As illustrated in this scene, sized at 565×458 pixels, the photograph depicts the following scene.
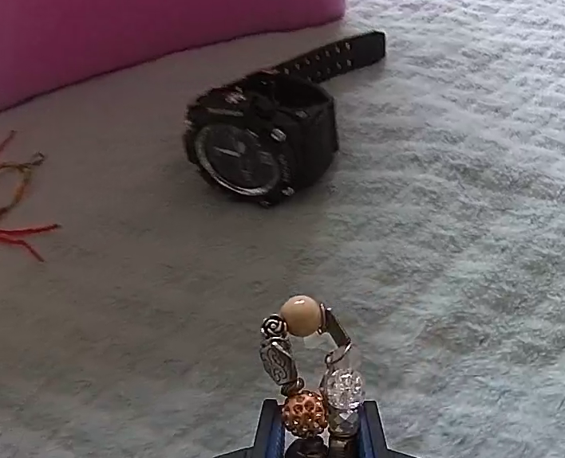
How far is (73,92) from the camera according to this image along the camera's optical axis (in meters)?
0.328

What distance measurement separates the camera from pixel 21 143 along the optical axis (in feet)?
0.986

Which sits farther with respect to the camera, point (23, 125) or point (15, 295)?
point (23, 125)

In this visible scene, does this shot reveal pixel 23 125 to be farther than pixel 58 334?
Yes

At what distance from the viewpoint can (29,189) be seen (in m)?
0.263

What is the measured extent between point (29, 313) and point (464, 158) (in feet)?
0.682

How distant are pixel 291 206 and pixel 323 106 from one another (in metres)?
0.045

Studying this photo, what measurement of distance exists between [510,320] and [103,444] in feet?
0.501

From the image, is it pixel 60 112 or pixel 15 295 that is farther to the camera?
pixel 60 112

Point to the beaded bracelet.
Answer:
[310,393]

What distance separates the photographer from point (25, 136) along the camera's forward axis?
305 mm

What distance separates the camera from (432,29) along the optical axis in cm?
29.2

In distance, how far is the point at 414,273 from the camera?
0.582 feet

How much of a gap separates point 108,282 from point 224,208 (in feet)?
0.198

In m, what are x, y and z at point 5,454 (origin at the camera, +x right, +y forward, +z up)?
(-0.113, 0.159, -0.084)

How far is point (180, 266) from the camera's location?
201 millimetres

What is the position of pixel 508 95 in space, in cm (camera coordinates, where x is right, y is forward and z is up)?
(11.8, 23.8, 7.5)

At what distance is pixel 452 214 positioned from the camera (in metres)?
0.192
